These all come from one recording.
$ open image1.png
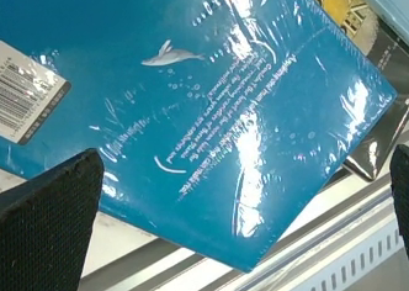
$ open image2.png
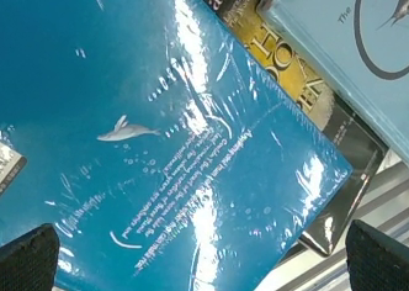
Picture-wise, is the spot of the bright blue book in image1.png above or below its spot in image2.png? above
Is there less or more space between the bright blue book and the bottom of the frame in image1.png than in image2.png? more
